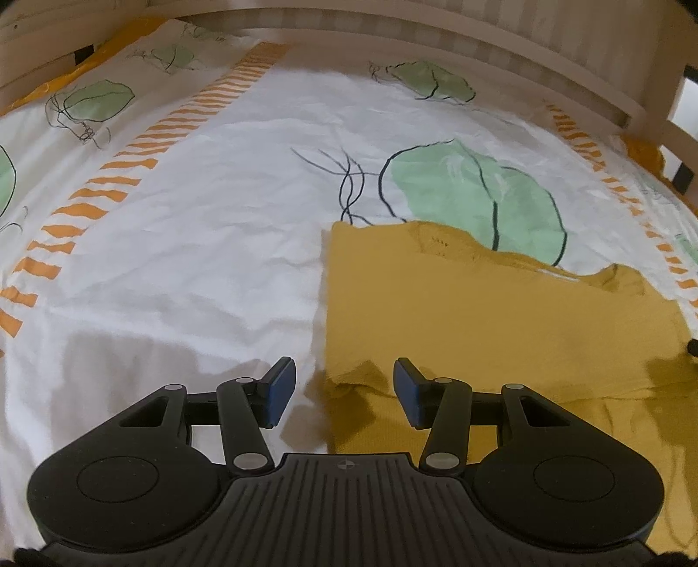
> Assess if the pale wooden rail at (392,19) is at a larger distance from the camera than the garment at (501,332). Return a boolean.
true
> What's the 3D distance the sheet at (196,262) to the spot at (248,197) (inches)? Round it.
4
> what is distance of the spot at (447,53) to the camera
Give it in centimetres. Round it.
76
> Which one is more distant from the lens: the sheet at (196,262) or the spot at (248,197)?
spot at (248,197)
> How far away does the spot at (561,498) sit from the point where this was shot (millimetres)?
42
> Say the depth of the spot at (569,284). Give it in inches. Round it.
10
